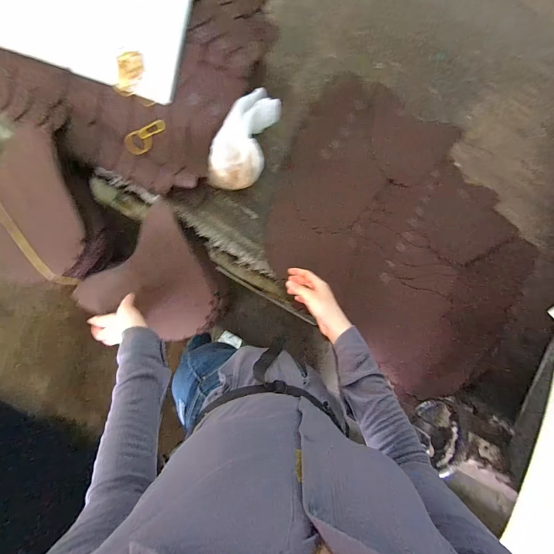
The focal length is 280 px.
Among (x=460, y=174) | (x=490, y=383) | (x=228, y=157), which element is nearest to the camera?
(x=228, y=157)

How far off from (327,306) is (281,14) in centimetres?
70.3

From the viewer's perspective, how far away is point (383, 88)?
0.709 meters

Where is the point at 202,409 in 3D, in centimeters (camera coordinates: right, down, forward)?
(-11.3, 20.3, 43.6)

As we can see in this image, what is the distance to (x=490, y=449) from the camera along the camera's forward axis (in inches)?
23.05

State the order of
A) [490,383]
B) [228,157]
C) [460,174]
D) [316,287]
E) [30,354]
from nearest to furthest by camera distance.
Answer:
[316,287] < [228,157] < [490,383] < [460,174] < [30,354]

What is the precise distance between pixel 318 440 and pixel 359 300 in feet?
1.384

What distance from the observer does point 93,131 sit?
55.4cm

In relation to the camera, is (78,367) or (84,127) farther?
(78,367)

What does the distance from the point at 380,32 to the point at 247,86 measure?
0.373 meters

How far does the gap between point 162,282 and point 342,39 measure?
0.735 meters

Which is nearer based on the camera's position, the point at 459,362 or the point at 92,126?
the point at 92,126

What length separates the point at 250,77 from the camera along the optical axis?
670 millimetres

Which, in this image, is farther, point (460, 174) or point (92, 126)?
point (460, 174)

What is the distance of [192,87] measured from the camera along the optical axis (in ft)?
1.992

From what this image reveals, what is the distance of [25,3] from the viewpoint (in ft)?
1.635

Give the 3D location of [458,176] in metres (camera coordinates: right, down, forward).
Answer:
(0.474, -0.262, 0.743)

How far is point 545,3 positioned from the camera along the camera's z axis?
2.488 ft

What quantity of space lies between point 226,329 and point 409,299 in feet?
1.444

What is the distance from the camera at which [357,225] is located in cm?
66.1

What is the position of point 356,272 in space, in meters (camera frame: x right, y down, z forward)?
(0.185, -0.011, 0.665)

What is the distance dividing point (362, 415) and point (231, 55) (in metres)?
0.769

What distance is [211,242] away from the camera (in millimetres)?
608
